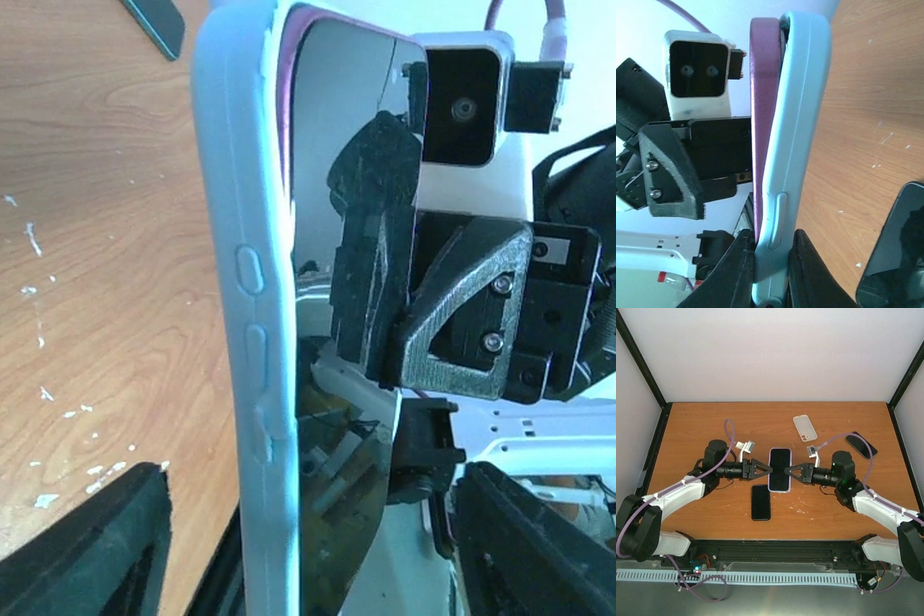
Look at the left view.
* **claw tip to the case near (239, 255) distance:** 5 cm.
